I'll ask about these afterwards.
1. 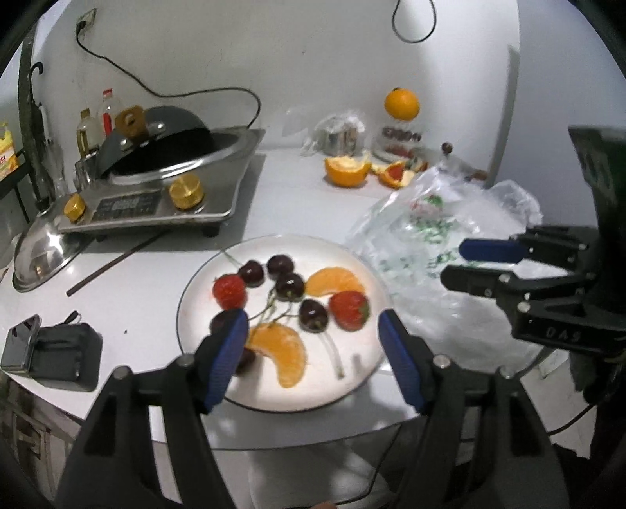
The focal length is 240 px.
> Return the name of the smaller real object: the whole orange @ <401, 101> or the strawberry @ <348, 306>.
The strawberry
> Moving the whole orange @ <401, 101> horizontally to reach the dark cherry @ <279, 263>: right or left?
Left
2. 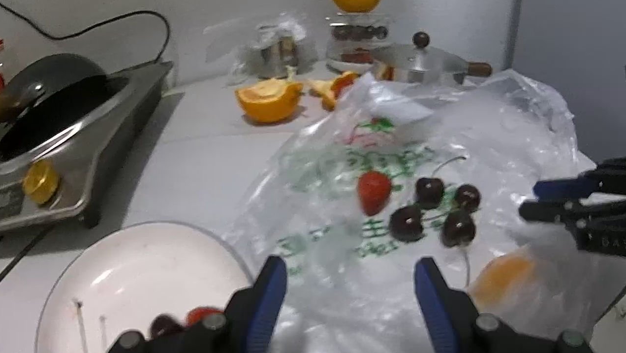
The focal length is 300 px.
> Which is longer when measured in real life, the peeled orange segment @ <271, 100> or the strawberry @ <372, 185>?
The peeled orange segment
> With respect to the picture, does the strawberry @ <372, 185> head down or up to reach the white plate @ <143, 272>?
Down
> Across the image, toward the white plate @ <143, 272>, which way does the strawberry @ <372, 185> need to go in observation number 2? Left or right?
Left
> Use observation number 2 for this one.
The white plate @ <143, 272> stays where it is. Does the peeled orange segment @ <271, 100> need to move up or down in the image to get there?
Down
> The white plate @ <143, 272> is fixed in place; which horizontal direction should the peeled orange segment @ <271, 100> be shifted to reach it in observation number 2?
Left
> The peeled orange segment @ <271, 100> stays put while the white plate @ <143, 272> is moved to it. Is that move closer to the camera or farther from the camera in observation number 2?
Farther
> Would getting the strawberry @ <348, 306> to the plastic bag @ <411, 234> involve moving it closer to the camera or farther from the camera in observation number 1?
Farther
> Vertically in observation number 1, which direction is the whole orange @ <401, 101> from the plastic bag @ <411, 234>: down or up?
Up
